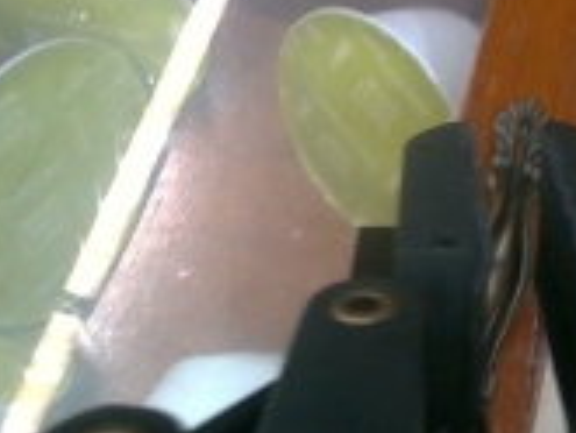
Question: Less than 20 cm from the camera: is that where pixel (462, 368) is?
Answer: yes

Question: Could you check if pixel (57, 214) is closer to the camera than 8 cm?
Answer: no

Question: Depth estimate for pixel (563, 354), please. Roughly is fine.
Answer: 8 cm

